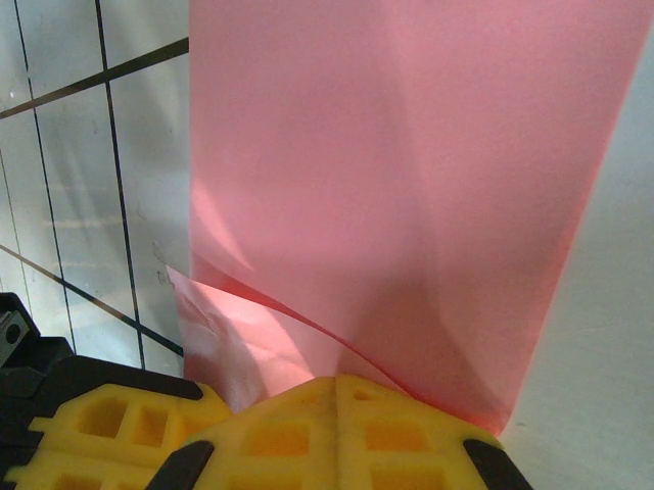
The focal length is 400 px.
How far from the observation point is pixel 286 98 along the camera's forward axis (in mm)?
90

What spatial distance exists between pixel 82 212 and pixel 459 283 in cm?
18.7

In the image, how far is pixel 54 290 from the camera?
0.252 metres

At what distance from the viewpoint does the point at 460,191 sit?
68 mm

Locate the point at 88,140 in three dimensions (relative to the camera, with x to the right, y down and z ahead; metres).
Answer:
(-0.102, -0.047, 0.171)

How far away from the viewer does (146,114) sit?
134mm

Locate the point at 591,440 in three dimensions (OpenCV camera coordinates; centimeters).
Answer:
(4.0, 2.9, 6.1)

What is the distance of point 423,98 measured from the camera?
6.9cm

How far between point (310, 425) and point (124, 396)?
6.4 centimetres

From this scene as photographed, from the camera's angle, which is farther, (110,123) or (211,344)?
(110,123)

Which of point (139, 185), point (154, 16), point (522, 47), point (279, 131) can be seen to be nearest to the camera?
point (522, 47)

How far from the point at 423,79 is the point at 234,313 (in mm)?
79

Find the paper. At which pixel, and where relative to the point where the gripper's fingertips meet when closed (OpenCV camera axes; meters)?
(409, 153), offset (0.013, -0.052, -0.020)

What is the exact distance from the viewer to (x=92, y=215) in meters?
0.185

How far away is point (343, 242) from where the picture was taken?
0.284ft

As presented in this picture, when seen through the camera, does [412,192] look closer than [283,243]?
Yes

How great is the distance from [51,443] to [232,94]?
3.70 inches

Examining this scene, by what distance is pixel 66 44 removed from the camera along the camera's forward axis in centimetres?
16.9
